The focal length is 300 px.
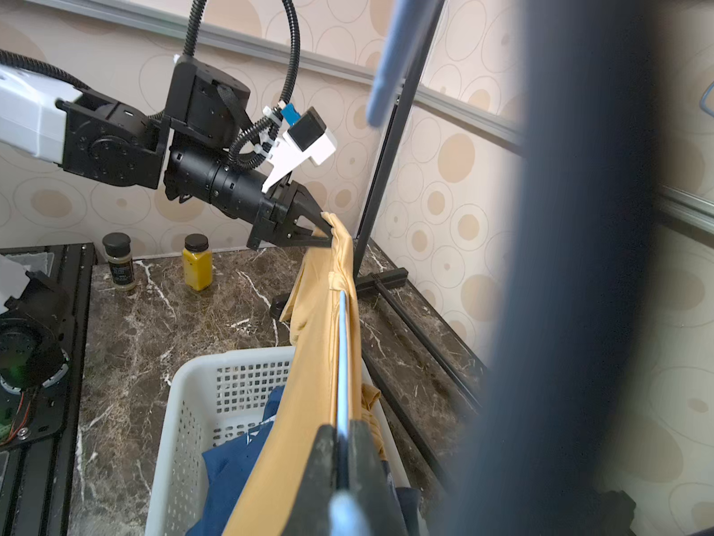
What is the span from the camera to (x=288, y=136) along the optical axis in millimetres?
299

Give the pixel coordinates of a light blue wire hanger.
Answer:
(342,353)

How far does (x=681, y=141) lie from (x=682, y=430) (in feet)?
1.28

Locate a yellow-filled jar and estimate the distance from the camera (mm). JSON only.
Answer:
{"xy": [197, 264], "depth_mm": 576}

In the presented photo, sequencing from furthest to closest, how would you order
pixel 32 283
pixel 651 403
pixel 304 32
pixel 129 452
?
1. pixel 304 32
2. pixel 651 403
3. pixel 129 452
4. pixel 32 283

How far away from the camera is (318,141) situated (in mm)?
303

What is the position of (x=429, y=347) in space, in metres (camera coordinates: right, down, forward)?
(0.152, 0.157, 0.646)

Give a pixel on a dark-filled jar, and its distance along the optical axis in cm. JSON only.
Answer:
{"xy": [118, 261], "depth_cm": 52.3}

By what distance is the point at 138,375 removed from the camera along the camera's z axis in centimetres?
45.4

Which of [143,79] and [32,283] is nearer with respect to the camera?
[32,283]

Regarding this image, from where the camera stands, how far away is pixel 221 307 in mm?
599

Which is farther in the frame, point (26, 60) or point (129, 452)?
point (129, 452)

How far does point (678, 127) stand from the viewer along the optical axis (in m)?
0.43

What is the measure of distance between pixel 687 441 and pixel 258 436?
0.62 metres

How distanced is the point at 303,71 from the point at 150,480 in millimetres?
730

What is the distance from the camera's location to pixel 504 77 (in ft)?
2.00

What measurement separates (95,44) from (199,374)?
20.59 inches

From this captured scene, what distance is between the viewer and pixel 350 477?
7.2cm

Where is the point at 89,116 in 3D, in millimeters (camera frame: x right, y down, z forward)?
(-231, -121, 245)

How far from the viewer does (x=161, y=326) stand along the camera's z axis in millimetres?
529
